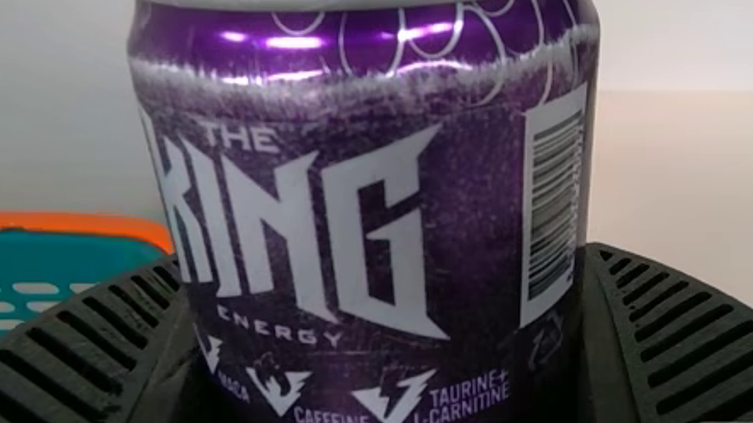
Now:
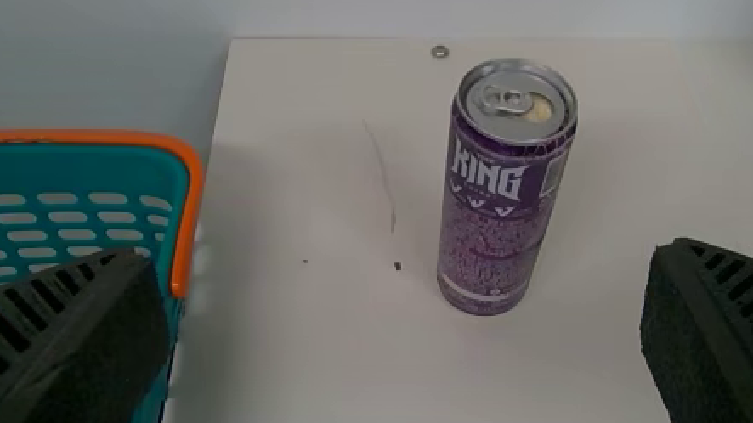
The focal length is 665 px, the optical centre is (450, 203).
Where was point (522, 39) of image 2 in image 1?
hidden
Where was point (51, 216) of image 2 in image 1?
[33, 304]
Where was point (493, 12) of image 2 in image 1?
hidden
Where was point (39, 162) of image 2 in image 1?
[14, 250]
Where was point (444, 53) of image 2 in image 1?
hidden
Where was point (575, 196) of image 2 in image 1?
hidden
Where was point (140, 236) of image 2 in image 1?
hidden
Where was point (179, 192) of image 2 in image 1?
hidden
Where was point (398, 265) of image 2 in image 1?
hidden
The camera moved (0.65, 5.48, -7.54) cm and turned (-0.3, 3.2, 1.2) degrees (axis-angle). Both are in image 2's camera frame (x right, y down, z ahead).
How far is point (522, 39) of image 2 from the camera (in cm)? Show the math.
Match in image 1: hidden, so can't triangulate
Estimated depth ≈ 55.4 cm
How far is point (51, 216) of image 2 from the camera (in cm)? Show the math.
Match in image 1: (33, 304)
Lens distortion: small
Without the rotation = (33, 304) rotated by (0.3, -3.2, -1.2) degrees = (-18, 314)
Parallax in y = 314 - 216 = 98 px
Pixels from centre = 314 - 203 = 111 px
Depth = (focal length × move down - pixels from centre × move ahead) / parallax = (665 × 5.48 - 111 × (-7.54)) / 98 = (3644.2 - (-836.94)) / 98 = 4481.14 / 98 = 45.7 cm
